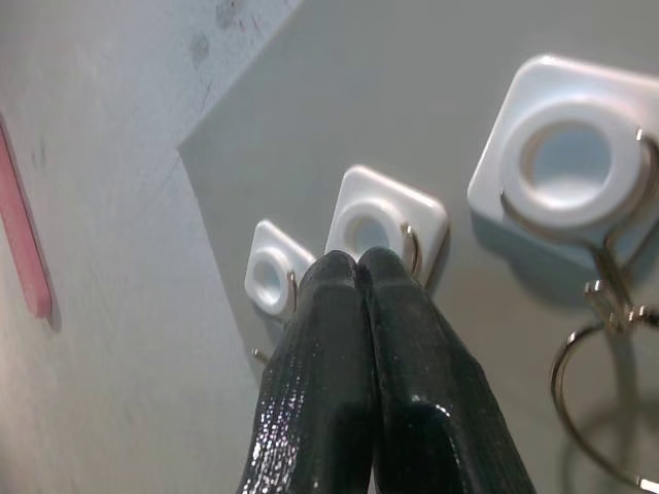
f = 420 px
| distance pixel (x=186, y=148) to pixel (x=268, y=237) (inches) | 3 |
| pixel (x=643, y=388) depth from viewpoint (inches) | 4 |
| estimated depth of pixel (x=328, y=219) (inches) | 6 |
| farther one between pixel (x=61, y=68) and pixel (x=96, y=50) | pixel (x=61, y=68) |
| camera-to-pixel (x=268, y=237) distance (inches) | 7 |
